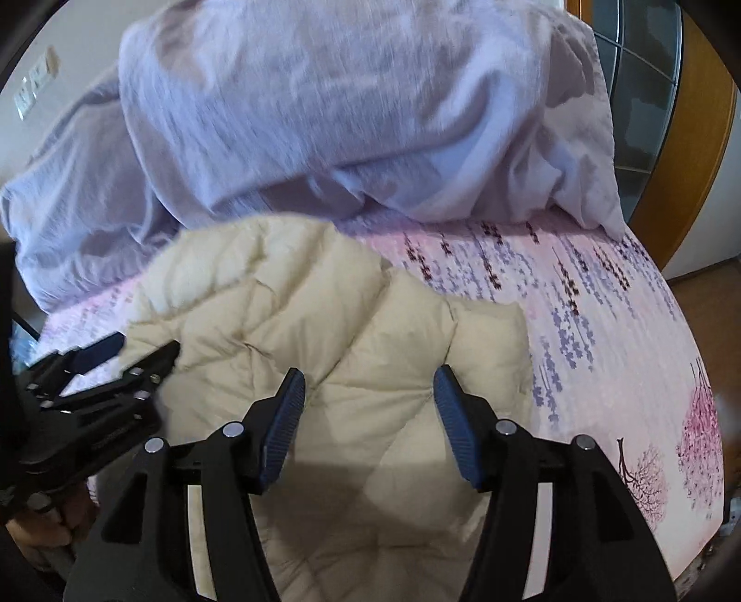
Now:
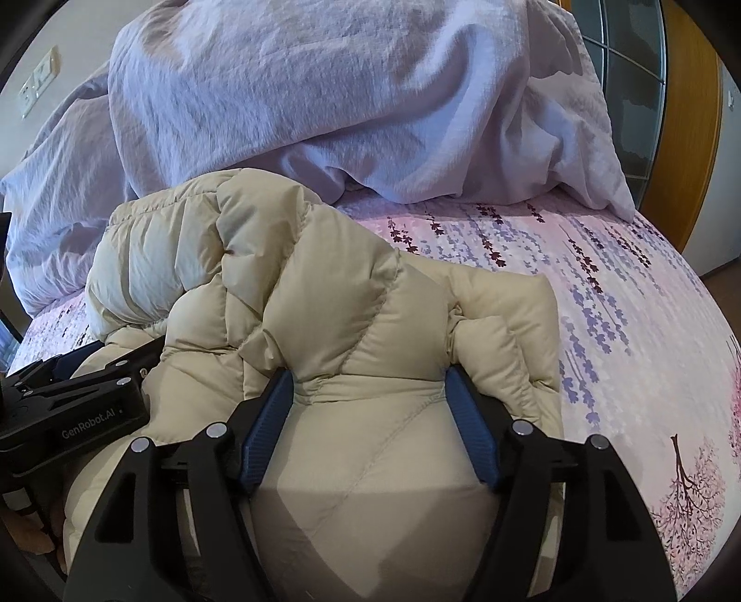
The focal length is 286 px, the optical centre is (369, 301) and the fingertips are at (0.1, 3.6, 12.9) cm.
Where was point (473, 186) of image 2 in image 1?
[480, 207]
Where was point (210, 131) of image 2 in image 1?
[241, 154]
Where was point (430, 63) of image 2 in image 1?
[454, 104]
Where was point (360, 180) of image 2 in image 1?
[381, 201]
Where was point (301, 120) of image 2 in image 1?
[333, 153]
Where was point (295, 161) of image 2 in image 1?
[321, 181]
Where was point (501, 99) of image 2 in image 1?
[514, 142]
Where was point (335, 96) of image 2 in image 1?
[364, 133]
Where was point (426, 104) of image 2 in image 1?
[446, 139]
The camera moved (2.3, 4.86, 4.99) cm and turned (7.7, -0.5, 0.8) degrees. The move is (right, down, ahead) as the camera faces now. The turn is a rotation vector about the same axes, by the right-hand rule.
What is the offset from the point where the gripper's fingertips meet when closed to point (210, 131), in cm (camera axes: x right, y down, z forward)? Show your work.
In image 1: (241, 154)
Lens distortion: too large to triangulate
Depth by eye ≈ 19.8 cm
Right of the camera ≈ -14.7 cm
Down from the camera ≈ -15.7 cm
Offset = (right, down, depth) - fingertips = (-14.7, -15.7, 19.8) - (0.1, 3.6, 12.9) = (-14.8, -19.3, 6.9) cm
If I closed now, would that point be between the fingertips? no
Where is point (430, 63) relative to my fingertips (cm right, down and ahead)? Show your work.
In image 1: (454, 104)
Lens distortion: too large to triangulate
Depth by eye ≈ 16.4 cm
Right of the camera ≈ 4.9 cm
Down from the camera ≈ -19.0 cm
Offset = (right, down, depth) - fingertips = (4.9, -19.0, 16.4) - (0.1, 3.6, 12.9) = (4.8, -22.6, 3.5) cm
If I closed now, would that point be between the fingertips? no
